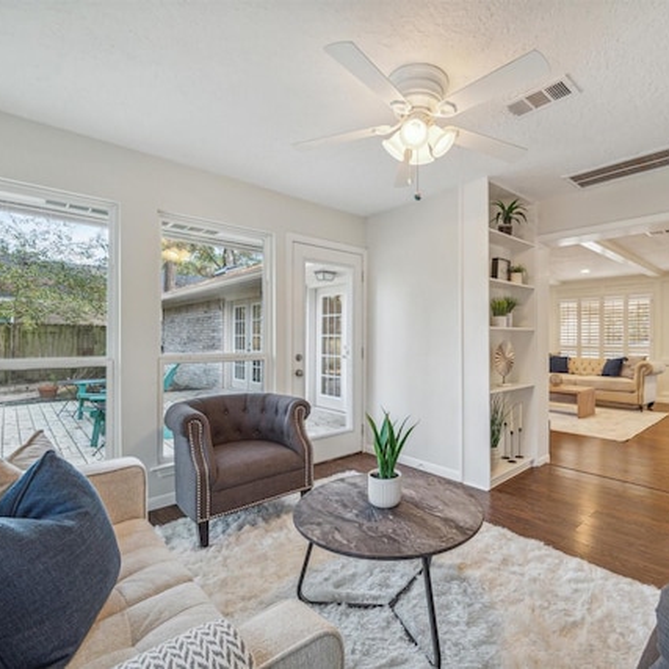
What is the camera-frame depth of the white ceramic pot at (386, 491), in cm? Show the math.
Edges: (376, 468), (376, 507)
True size across the line of sight ≈ 18.1 cm
Apparent size = 507 − 468 = 39 px
Focal length ≈ 400 px
Depth = focal length × true size ÷ apparent size = 400 × 18.1 ÷ 39 = 185.6 cm
